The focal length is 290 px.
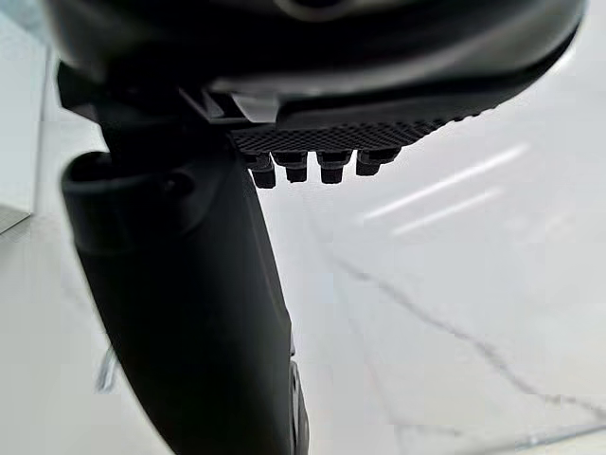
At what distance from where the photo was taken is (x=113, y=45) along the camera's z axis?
0.127 ft

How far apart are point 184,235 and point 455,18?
5.9 centimetres

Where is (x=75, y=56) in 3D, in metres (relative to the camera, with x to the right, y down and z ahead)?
(-0.034, -0.026, 0.041)

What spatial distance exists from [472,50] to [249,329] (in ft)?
0.185

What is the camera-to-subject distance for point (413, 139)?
0.248 ft

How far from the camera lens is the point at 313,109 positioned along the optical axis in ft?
0.165

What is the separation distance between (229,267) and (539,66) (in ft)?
0.209

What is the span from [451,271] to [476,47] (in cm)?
46.3

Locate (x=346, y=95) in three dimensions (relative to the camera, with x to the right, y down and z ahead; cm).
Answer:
(0.6, -2.3, 4.8)

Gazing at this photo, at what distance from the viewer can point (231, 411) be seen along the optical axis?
0.050 meters

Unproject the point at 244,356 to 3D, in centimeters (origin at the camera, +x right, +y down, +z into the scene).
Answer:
(-1.1, 2.2, 5.0)

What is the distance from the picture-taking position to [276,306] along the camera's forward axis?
0.205 feet

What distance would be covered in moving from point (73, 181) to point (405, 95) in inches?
2.05

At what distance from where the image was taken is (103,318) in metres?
0.044

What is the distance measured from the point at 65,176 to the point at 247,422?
0.050 meters

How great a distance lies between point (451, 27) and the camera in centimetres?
3.8

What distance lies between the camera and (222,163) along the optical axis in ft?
0.157

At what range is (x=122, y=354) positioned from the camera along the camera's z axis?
0.044m
